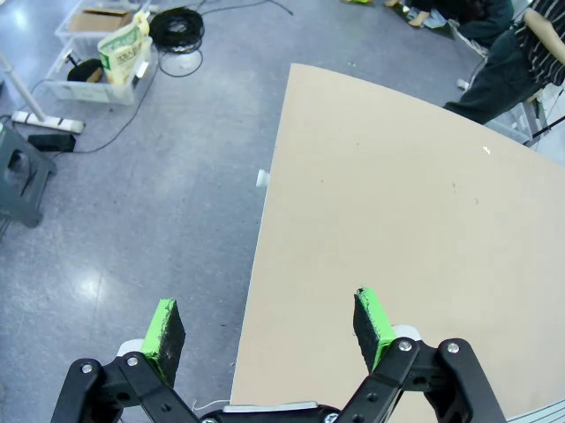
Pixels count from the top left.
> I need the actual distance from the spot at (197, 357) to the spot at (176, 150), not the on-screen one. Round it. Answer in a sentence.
They're about 0.9 m apart.
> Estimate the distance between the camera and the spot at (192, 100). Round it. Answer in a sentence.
It's about 1.5 m away.
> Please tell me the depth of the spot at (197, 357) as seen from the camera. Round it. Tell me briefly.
Depth: 1.2 m.
